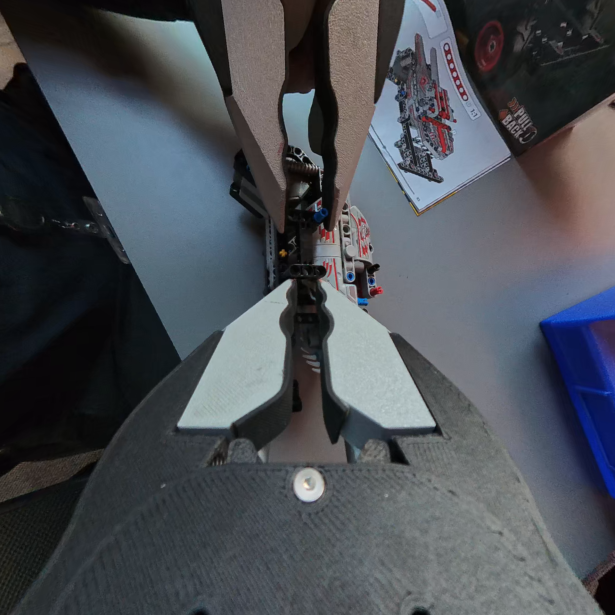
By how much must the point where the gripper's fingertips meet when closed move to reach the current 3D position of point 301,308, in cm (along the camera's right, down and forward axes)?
(-0.3, 1.5, 0.7)

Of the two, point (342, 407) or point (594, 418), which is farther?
point (594, 418)

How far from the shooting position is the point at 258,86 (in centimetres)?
11.2

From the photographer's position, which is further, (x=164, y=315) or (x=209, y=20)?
(x=164, y=315)

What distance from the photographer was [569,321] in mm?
215

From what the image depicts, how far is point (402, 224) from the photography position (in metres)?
0.24

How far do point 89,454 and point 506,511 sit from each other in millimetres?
1089

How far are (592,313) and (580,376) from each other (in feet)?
0.18

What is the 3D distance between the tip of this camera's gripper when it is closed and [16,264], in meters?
0.21

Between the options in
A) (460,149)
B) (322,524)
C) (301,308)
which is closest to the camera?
(322,524)

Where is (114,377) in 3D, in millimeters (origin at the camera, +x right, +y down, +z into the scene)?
(-196, 71, 262)

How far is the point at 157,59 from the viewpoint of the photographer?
217 millimetres

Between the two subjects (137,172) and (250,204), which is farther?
(137,172)

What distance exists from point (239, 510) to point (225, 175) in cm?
23.6

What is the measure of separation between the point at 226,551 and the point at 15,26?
0.37 m

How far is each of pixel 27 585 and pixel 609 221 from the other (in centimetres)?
63.7

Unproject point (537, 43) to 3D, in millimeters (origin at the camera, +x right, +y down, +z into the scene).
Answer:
(189, -217, 212)

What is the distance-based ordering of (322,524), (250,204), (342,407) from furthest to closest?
(250,204)
(342,407)
(322,524)

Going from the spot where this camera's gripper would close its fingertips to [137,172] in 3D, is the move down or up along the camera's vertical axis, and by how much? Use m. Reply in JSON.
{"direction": "up", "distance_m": 0.095}

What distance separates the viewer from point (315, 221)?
0.15m

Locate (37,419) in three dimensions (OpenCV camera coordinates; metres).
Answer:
(-0.269, 0.112, 0.257)

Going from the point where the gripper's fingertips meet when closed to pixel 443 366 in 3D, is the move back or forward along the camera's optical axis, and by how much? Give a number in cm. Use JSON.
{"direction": "forward", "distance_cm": 8.7}

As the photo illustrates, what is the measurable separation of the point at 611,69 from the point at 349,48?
220 mm

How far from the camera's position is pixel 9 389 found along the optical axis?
197mm

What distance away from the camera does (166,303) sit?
206mm

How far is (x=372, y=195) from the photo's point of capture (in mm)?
241

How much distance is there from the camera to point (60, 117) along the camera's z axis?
20.2cm
